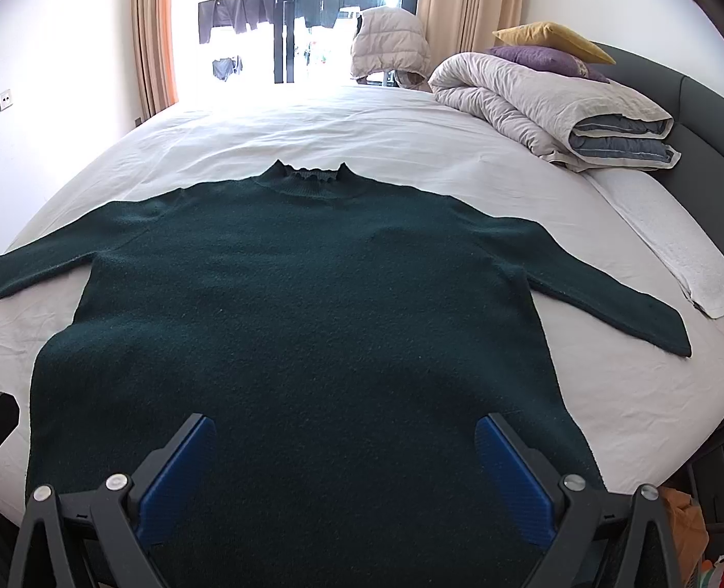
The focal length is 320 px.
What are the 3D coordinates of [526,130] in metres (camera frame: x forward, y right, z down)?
(0.874, 0.556, -0.565)

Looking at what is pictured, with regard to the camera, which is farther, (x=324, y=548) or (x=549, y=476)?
(x=324, y=548)

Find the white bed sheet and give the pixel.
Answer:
(627, 393)

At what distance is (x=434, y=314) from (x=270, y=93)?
1.224 meters

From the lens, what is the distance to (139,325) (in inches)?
9.02

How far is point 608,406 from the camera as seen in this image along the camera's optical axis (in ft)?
0.770

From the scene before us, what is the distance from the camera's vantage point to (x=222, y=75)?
2.926m

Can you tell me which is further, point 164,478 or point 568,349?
point 568,349

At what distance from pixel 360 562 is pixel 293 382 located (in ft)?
0.431

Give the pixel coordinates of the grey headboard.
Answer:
(704, 120)

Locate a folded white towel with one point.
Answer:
(692, 271)

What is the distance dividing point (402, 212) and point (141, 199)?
39.7 cm

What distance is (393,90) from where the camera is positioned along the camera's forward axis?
135.7 cm

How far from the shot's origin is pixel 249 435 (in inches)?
7.26

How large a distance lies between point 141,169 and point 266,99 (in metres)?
0.677

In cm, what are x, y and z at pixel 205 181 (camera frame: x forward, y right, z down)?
(44.6, -24.7, -18.7)

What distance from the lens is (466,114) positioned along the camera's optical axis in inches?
44.93

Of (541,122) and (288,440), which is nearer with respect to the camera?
(288,440)

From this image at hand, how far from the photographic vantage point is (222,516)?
0.473ft

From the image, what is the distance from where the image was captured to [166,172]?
1.556 ft

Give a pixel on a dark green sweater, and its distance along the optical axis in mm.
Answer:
[313, 297], 279 mm

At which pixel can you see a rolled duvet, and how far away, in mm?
[560,106], 710 mm
